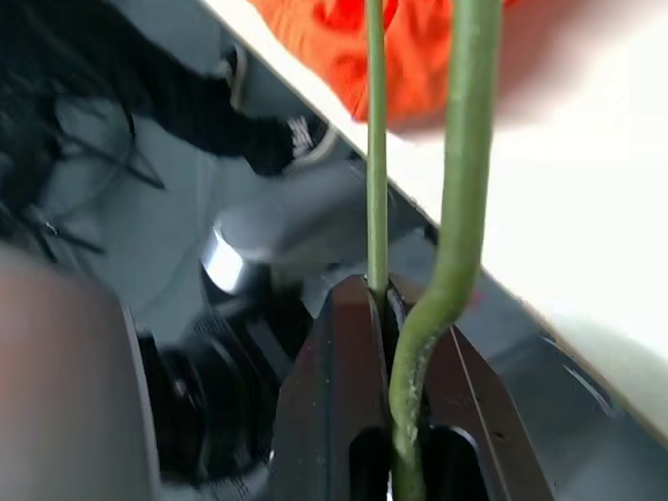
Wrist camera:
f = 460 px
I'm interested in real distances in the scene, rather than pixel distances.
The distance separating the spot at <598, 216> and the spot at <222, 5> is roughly 0.218 meters.
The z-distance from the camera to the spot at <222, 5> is 0.244 meters.
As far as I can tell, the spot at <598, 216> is 0.130 meters from the camera.
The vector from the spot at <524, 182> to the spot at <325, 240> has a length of 0.231 meters.
